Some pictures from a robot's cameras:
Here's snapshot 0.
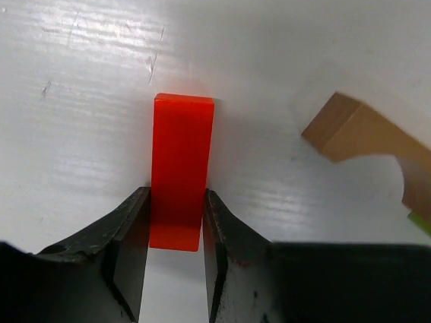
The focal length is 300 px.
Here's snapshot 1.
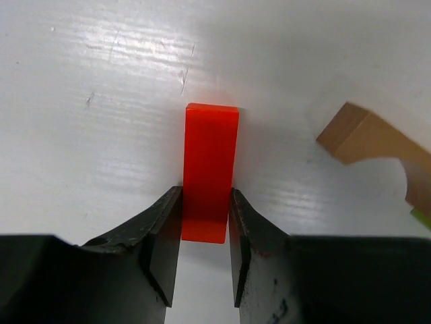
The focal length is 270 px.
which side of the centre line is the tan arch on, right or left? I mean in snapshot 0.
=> Right
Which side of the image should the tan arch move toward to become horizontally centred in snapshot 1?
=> Left
